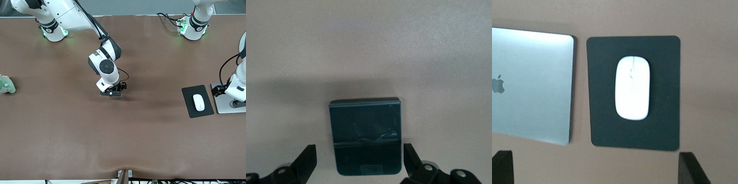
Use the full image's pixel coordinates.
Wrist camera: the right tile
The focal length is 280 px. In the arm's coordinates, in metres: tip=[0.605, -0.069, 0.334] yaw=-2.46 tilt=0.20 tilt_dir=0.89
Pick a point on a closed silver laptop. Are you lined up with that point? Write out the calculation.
Closed silver laptop: at (503, 82)
Spot straight below the gripper: (644, 72)
Gap right in the image ≈ -0.272 m
Gap up in the image ≈ -0.026 m
Image right, in the arm's axes = (cos(yaw), sin(yaw)) = (cos(-2.46), sin(-2.46)) = (-0.777, -0.630)
Image up, in the arm's axes = (-sin(yaw), cos(yaw)) = (0.630, -0.777)
Move = gap right × image right + gap up × image up = -0.272 × (-0.777, -0.630) + (-0.026) × (0.630, -0.777) = (0.195, 0.192) m
New position = tip + move = (0.605, -0.069) + (0.195, 0.192) = (0.800, 0.123) m
Distance to move = √(0.195² + 0.192²) = 0.274 m
Lined up (within 0.02 m)? 0.274 ≥ 0.02, so no
